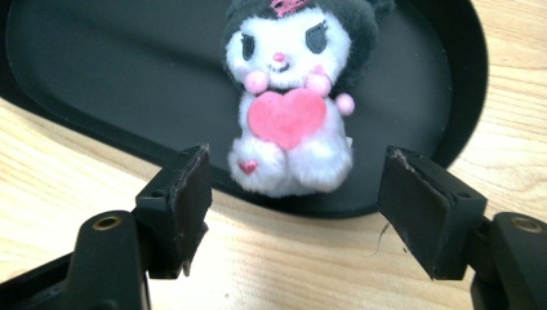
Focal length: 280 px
the toy at pixel (290,97) depth from viewpoint: 11.3 cm
range the tray at pixel (97,71) to the point at (483,127): 23.2 cm
d(the point at (280,296), the toy at pixel (290,97)): 10.4 cm
the tray at pixel (97,71) distance to camera: 17.8 cm
